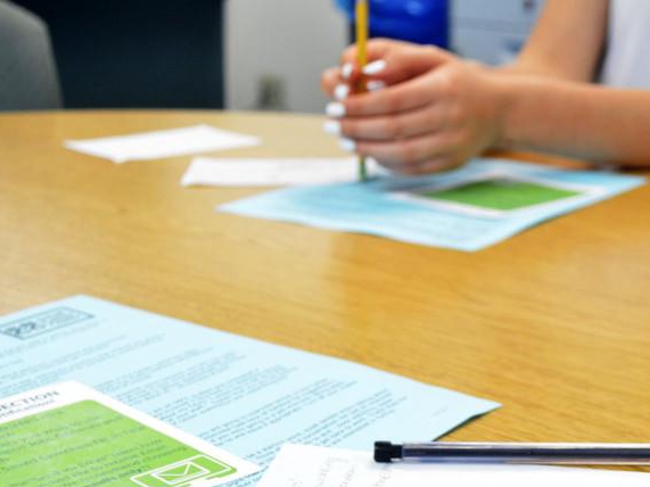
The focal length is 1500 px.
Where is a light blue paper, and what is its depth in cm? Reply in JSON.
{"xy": [420, 216], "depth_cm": 93.3}
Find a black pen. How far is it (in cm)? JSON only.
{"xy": [552, 454], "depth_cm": 60.0}
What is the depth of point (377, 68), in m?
1.00
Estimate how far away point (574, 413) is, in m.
0.64
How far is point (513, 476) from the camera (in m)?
0.60
